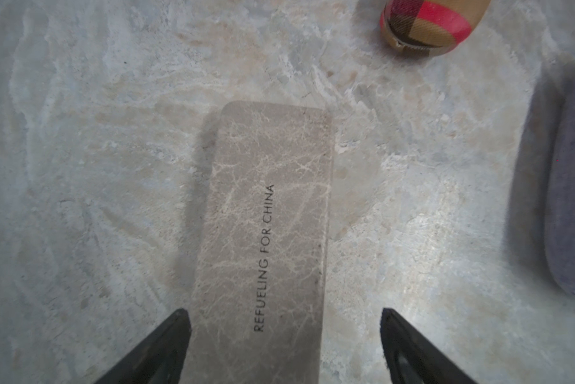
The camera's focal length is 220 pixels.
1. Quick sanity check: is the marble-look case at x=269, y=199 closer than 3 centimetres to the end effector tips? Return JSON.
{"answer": false}
